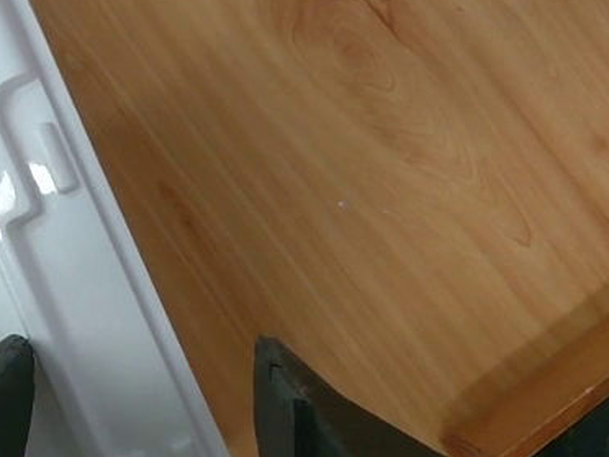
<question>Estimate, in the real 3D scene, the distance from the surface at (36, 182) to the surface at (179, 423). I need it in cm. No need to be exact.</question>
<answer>about 6 centimetres</answer>
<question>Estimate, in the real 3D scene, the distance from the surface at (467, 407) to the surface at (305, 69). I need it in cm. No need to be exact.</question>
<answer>about 16 centimetres</answer>
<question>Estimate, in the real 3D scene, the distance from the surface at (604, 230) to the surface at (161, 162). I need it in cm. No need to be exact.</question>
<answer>about 19 centimetres</answer>
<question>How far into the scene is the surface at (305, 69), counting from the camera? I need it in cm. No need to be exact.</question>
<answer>about 32 centimetres</answer>
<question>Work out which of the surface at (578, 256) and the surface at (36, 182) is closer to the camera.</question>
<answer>the surface at (36, 182)</answer>
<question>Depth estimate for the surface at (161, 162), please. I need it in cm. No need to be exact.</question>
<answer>about 30 centimetres</answer>
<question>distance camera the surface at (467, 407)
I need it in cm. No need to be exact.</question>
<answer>about 31 centimetres</answer>
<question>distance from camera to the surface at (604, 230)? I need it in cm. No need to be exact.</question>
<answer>about 33 centimetres</answer>
